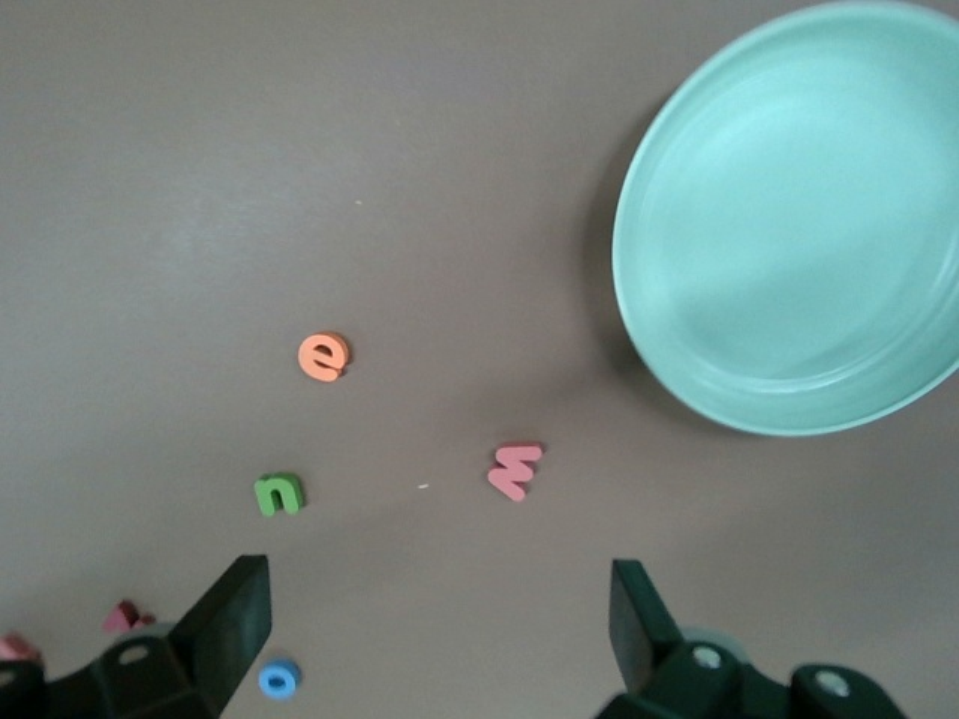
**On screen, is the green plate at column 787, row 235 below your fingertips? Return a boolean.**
false

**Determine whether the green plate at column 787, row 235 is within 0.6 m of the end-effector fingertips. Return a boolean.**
true

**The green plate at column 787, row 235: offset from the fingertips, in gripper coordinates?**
right 0.166 m, up 0.108 m and forward 0.140 m

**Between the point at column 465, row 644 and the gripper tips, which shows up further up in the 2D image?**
the gripper tips

